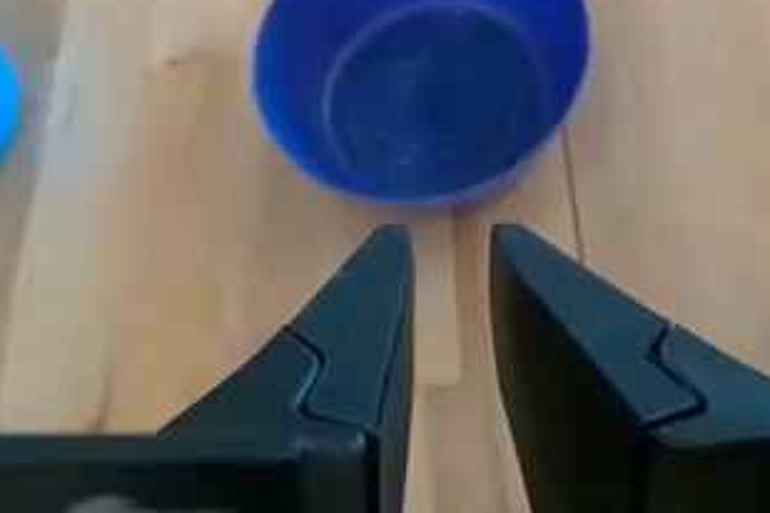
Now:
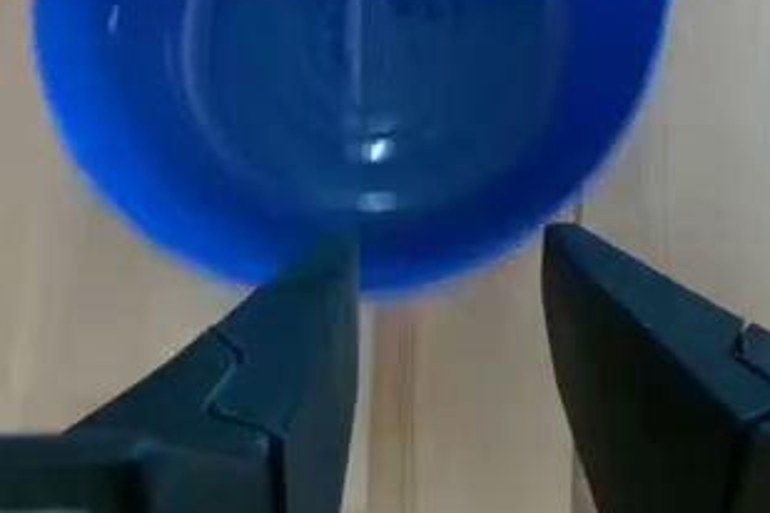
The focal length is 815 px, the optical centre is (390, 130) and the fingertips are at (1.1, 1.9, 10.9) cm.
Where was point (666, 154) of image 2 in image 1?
[615, 135]
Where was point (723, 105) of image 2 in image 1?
[644, 108]
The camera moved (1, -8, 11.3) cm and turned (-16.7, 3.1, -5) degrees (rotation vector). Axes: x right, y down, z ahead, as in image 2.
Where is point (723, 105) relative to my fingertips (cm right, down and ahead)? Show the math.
In image 1: (644, 108)
Lens distortion: small
With the camera's turn undone = (644, 108) rotated by (16.7, -3.1, 5) degrees = (619, -114)
Parallax in y = -114 - 105 = -219 px
Pixels from centre = -114 - 130 = -244 px
Depth = (focal length * move down - pixels from centre * move ahead) / parallax = (815 * (-8) - (-244) * 11.3) / (-219) = (-6520 - (-2757.2)) / (-219) = -3762.8 / (-219) = 17.2 cm
Right of the camera = (x - centre x) * depth / focal length = (723 - 390) * 17.2 / 815 = 7.0 cm
Down from the camera = (y - centre y) * depth / focal length = (105 - 130) * 17.2 / 815 = -0.5 cm
From the fingertips = (right, down, depth) - fingertips = (7.0, -0.5, 17.2) - (1.1, 1.9, 10.9) = (5.9, -2.4, 6.3) cm
If I closed now, would that point be between the fingertips? no
